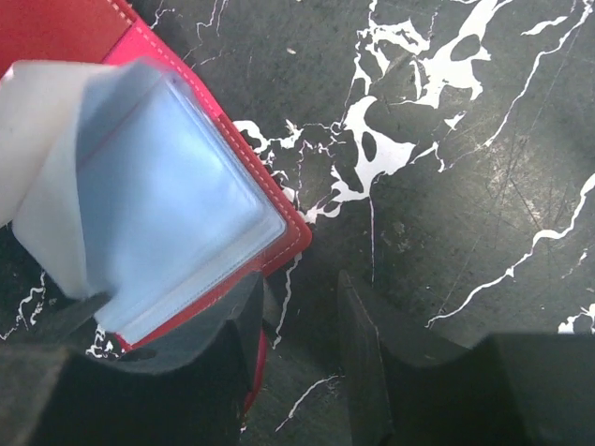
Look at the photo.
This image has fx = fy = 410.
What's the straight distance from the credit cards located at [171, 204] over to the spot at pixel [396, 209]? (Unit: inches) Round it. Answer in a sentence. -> The distance from the credit cards located at [171, 204] to the spot at pixel [396, 209] is 3 in.
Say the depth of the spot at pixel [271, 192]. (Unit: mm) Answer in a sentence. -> The camera is separated from the spot at pixel [271, 192] by 152 mm.
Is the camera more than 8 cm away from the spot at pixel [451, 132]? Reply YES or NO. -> YES.
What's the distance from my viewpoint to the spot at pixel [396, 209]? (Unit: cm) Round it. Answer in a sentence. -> Along the camera's viewing axis, the spot at pixel [396, 209] is 14 cm out.
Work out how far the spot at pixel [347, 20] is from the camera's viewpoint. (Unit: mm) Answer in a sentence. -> Along the camera's viewing axis, the spot at pixel [347, 20] is 136 mm out.
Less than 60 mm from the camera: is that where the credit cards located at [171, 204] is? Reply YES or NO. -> NO.
